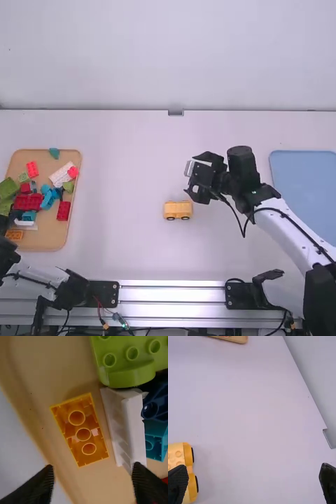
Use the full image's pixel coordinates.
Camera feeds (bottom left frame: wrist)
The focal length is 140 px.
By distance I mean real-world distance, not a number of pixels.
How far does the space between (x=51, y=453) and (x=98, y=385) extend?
0.283 feet

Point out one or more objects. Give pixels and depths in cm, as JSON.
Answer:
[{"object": "green brick", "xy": [128, 360], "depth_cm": 9.4}, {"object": "orange-yellow brick", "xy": [83, 435], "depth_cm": 12.1}]

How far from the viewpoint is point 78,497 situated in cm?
18.8

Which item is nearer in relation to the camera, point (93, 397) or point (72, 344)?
point (72, 344)

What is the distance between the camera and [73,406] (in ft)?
0.366

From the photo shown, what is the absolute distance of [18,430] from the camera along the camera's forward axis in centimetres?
13.5

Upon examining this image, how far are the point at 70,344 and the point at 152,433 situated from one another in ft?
0.345

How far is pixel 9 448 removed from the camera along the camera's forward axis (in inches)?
5.63

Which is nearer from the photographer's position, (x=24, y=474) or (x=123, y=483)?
(x=24, y=474)

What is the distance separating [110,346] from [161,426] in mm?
87

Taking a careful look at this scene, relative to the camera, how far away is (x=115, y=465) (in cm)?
17.1

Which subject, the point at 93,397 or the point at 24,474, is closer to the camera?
the point at 93,397

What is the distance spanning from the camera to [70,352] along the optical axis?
0.365 feet

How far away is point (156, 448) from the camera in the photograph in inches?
5.19

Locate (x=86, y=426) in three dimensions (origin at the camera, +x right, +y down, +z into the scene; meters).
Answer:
(0.002, 0.005, 0.116)

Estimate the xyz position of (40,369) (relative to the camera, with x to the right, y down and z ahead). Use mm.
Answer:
(-36, -41, 114)

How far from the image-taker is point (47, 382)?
119mm
